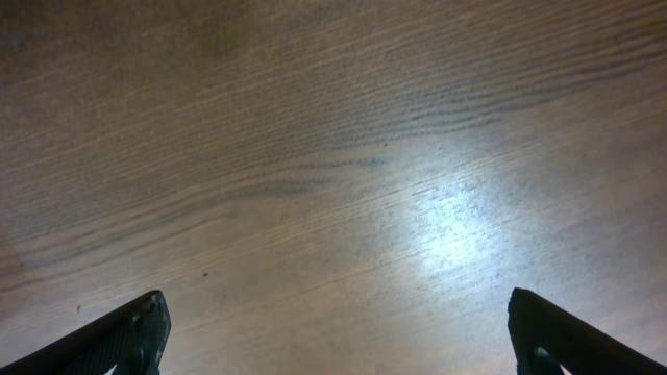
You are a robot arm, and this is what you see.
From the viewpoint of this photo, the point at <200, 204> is 201 mm away.
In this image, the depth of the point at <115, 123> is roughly 177 mm.
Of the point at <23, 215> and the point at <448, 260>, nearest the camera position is the point at <23, 215>.
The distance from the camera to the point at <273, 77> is 179 mm.
